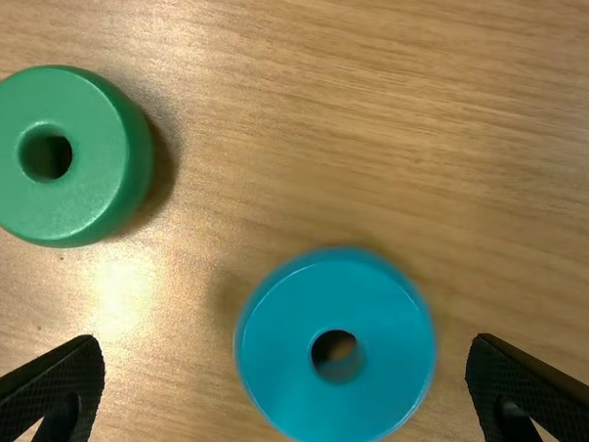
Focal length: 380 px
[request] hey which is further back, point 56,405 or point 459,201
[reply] point 459,201
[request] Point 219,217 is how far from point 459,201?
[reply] 0.083 metres
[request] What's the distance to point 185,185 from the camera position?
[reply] 0.132 metres
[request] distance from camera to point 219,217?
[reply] 0.132 metres
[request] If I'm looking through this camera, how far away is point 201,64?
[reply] 0.130 metres
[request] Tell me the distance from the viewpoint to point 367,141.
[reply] 0.131 metres
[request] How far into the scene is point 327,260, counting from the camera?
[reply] 0.112 metres
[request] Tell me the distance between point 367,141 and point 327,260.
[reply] 0.046 metres
